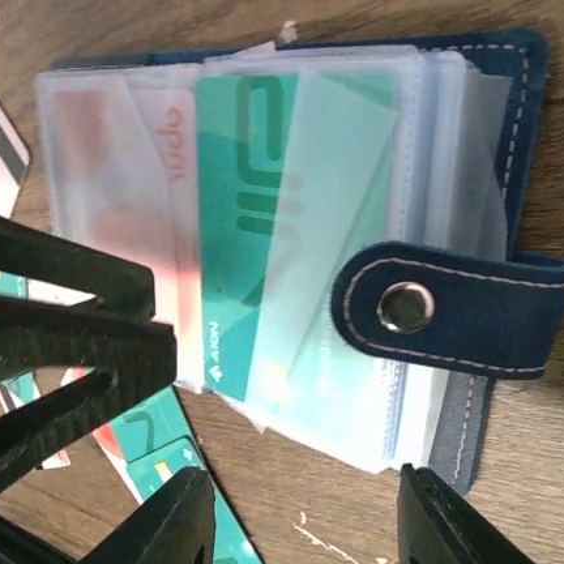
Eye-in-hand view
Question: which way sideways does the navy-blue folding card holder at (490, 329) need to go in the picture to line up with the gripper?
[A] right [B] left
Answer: B

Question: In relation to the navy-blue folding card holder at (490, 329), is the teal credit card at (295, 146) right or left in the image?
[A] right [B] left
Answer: B

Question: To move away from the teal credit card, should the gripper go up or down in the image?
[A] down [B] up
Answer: A

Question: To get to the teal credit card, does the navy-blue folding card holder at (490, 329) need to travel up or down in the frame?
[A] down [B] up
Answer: B

